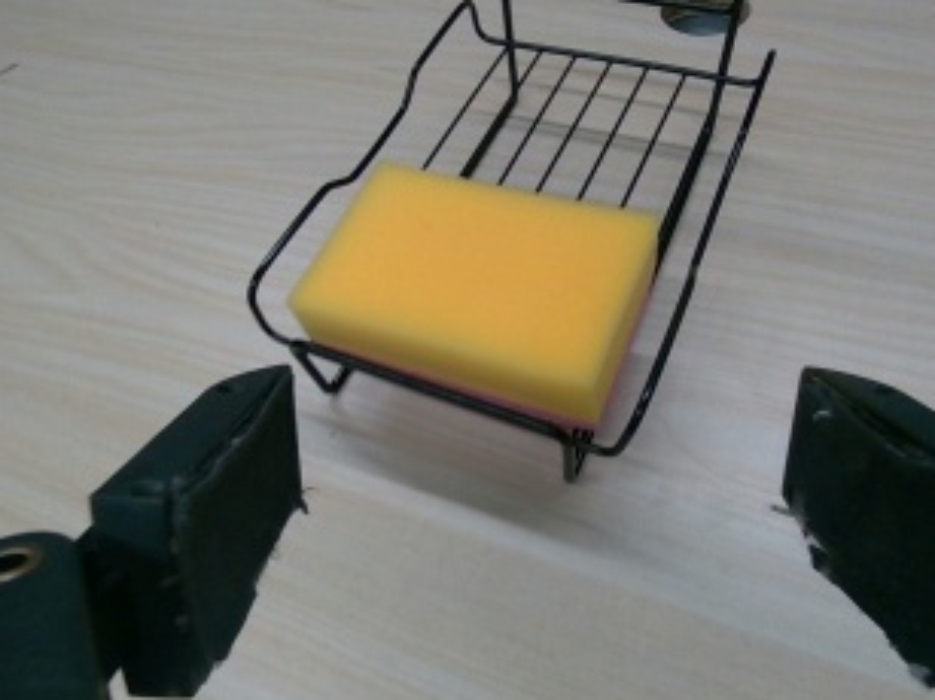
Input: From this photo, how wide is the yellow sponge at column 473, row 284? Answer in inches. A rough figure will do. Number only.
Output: 3
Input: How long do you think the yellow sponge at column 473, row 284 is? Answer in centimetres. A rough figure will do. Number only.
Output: 11
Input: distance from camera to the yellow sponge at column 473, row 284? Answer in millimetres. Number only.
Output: 215
